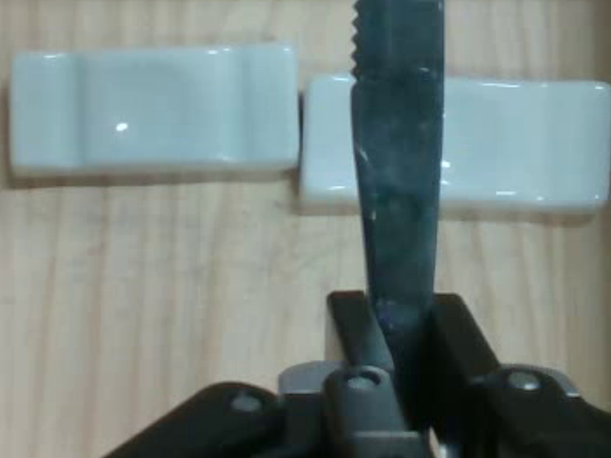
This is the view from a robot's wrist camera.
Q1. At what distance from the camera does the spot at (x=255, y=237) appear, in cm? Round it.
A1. around 39 cm

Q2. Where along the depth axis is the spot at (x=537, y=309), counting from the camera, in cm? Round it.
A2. around 38 cm

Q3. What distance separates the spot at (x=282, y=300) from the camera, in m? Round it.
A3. around 0.38 m

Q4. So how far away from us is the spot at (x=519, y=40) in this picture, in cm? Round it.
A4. around 40 cm

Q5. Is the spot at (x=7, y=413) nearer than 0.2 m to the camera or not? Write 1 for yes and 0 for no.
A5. 0

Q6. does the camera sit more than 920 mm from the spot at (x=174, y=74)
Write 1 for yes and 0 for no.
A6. 0

